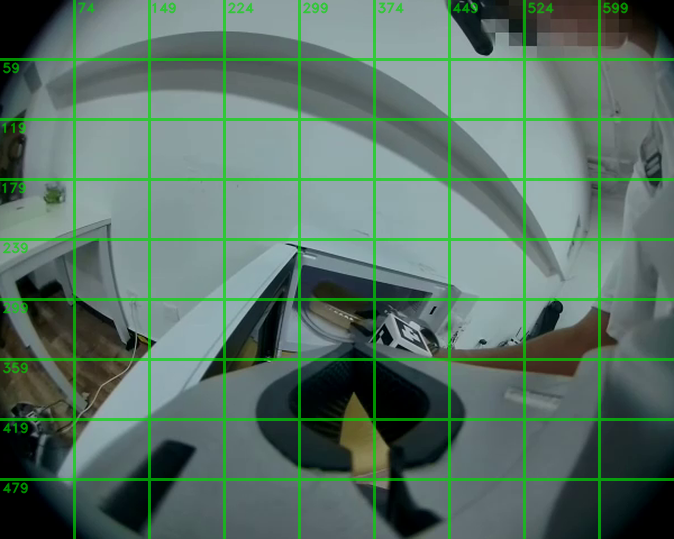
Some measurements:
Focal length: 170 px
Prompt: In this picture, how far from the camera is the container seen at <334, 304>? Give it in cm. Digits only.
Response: 41.7

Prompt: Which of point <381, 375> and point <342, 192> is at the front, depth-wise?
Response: point <381, 375>

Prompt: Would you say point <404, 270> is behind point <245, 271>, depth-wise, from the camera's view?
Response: yes

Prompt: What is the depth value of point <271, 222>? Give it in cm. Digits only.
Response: 58.9

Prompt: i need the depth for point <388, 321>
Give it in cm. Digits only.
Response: 24.1

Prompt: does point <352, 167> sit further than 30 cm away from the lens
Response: yes

